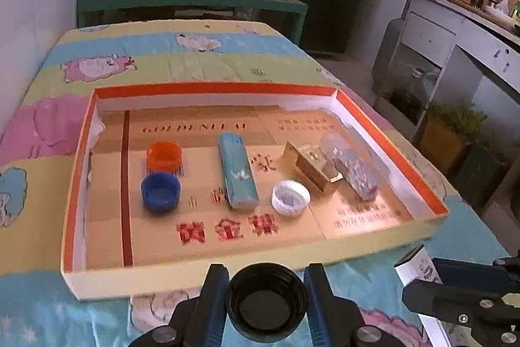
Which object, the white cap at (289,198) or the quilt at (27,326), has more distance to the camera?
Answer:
The white cap is further.
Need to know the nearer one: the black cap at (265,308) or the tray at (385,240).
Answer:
I'd say the black cap.
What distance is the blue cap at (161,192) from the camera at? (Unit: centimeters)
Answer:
Looks like 23.5 centimeters.
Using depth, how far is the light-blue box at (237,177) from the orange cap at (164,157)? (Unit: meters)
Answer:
Just about 0.067 meters.
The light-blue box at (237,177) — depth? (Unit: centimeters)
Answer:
The camera is 25.8 centimeters from the light-blue box at (237,177).
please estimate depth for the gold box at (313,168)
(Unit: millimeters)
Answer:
The camera is 283 millimeters from the gold box at (313,168).
